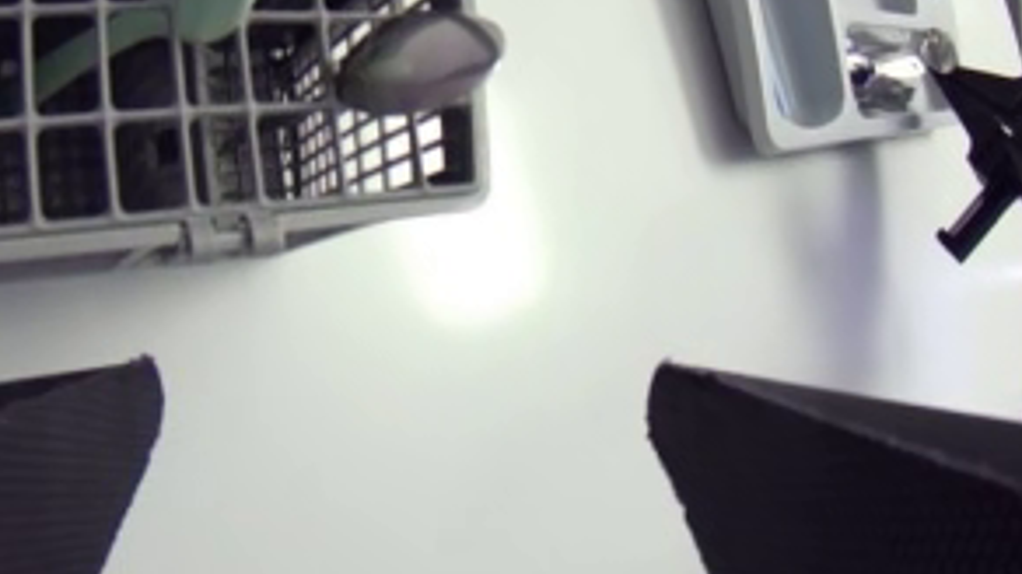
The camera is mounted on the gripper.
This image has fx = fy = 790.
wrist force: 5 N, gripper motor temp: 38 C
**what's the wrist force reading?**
The wrist force reads 5 N.

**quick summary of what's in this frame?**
A white surface with a grey basket holding utensils at upper left, a light tray with shiny metal items at upper right, a black mechanical part at the right edge, and two dark gripper fingers in the foreground.

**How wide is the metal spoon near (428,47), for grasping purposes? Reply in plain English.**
Looks like 0.8 inches.

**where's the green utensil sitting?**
It's in the grey cutlery basket.

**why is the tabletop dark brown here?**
It isn't, the tabletop is white.

